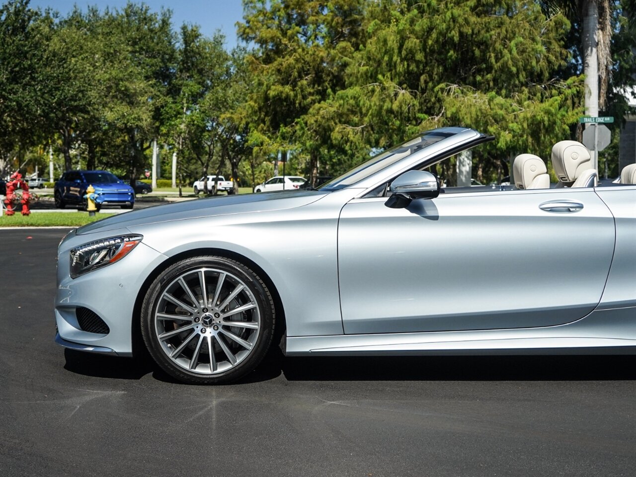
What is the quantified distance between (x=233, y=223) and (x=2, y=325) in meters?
3.08

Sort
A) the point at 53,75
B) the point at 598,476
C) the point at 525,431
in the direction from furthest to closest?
the point at 53,75, the point at 525,431, the point at 598,476

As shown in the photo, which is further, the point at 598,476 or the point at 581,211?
the point at 581,211

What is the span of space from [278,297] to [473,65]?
21.0 metres

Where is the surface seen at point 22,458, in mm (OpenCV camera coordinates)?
(-1316, 982, 3631)

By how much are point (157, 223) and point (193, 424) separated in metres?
1.28

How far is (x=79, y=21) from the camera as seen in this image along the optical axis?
54875mm

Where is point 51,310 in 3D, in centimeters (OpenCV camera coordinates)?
(-249, 67, 762)

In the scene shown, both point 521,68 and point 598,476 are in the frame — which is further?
point 521,68

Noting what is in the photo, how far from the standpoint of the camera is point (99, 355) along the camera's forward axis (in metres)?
5.72

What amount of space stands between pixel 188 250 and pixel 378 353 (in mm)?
1261

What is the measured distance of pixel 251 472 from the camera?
11.4ft

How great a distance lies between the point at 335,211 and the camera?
15.6 ft

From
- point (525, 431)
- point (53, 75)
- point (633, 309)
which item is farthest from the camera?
point (53, 75)

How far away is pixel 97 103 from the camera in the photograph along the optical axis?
40812mm

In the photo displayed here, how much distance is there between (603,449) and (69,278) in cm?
311

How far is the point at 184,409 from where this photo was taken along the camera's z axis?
4.41 metres

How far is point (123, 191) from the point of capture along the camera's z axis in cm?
3158

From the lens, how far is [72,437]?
3.94 m

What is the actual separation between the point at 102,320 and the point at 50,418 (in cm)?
70

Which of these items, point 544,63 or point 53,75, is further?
point 53,75

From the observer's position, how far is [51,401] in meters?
4.57

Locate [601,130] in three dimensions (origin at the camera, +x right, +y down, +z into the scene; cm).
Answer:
(687, -262, 1973)
